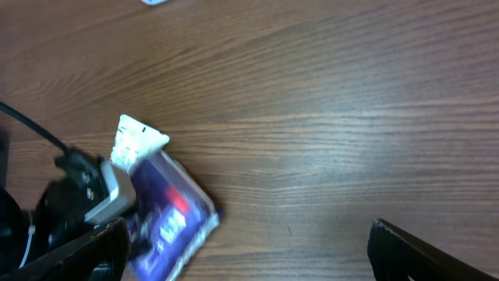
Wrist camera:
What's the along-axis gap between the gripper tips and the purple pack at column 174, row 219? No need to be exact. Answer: Still 6 inches.
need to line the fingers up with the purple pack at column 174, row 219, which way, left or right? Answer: Left, no doubt.
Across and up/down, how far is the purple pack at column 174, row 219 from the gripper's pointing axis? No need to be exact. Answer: Move the gripper 3 inches to the left and 5 inches down.
